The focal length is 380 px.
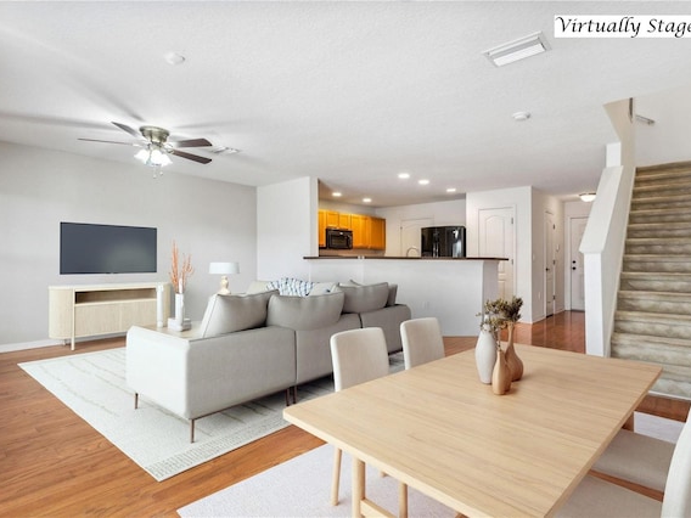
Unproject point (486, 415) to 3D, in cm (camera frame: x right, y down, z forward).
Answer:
(47, 53, 128)

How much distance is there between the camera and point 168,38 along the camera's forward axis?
8.07 feet

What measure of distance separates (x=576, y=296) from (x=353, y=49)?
805cm

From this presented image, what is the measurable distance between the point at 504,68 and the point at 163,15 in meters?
2.25

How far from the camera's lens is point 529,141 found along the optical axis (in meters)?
4.38

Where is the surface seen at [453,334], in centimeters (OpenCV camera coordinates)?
(168, 118, 593)

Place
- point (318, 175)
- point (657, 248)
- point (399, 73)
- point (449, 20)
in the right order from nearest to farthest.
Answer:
1. point (449, 20)
2. point (399, 73)
3. point (657, 248)
4. point (318, 175)

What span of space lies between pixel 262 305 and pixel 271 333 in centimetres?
23

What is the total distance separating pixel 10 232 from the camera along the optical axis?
16.2 feet

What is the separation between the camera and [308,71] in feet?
9.32

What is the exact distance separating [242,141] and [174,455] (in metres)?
3.46

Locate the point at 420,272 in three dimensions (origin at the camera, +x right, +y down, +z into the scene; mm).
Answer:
(1224, 227, 6201)

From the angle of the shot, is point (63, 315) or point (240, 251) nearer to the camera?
point (63, 315)

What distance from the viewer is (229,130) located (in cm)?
426

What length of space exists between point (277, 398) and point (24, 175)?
14.8 feet

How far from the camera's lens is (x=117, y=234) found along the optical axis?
5.81m

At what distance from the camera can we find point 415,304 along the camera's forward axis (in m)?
6.25

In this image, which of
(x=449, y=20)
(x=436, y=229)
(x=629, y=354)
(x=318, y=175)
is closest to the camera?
(x=449, y=20)

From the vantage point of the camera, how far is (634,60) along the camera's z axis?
256 cm

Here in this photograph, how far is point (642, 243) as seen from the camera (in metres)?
4.70

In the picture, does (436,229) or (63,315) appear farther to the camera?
(436,229)

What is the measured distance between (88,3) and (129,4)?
0.73 ft
